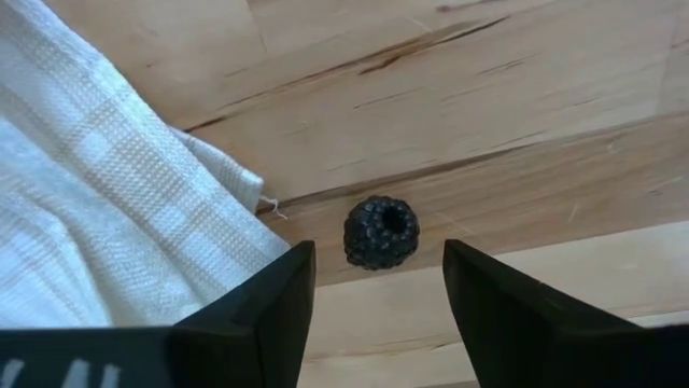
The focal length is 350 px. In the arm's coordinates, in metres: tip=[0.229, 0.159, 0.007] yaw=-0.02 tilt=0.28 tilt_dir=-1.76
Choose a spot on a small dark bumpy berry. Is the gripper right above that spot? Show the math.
Small dark bumpy berry: at (381, 224)
Spot straight below the gripper: (383, 254)
Offset right in the image ~ -0.002 m
Offset up in the image ~ 0.011 m
Image right, in the arm's axes = (cos(yaw), sin(yaw)) = (cos(-0.02), sin(-0.02)) = (1.000, -0.020)
Image up, in the arm's axes = (-sin(yaw), cos(yaw)) = (0.020, 1.000)
Move = offset right * image right + offset up * image up = -0.002 * (1.000, -0.020) + 0.011 * (0.020, 1.000) = (-0.002, 0.011) m
Target = tip + move = (0.229, 0.159) + (-0.002, 0.011) = (0.227, 0.170) m
Distance to move = sqrt((-0.002)**2 + 0.011**2) = 0.011 m
Lined up (within 0.02 m)? 0.011 < 0.02, so yes
